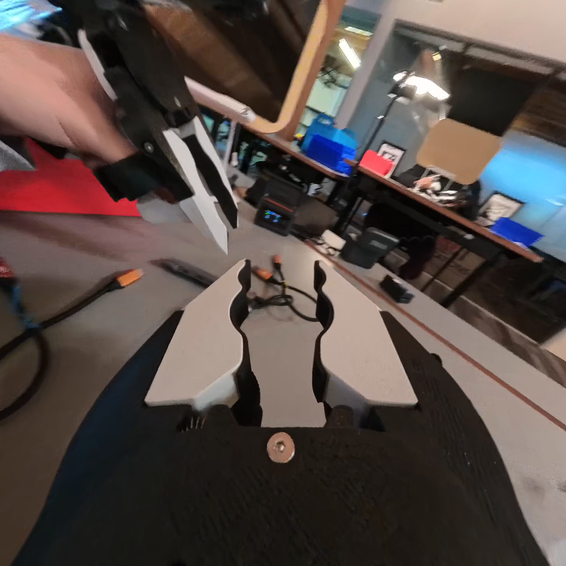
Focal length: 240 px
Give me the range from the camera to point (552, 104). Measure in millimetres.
2483 millimetres
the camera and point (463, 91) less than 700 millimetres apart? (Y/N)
N
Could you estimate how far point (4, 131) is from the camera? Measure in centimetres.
14.7 centimetres
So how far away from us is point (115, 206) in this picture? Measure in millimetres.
295 millimetres
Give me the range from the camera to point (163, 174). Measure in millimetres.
158 millimetres
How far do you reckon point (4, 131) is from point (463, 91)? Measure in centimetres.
166.0 centimetres
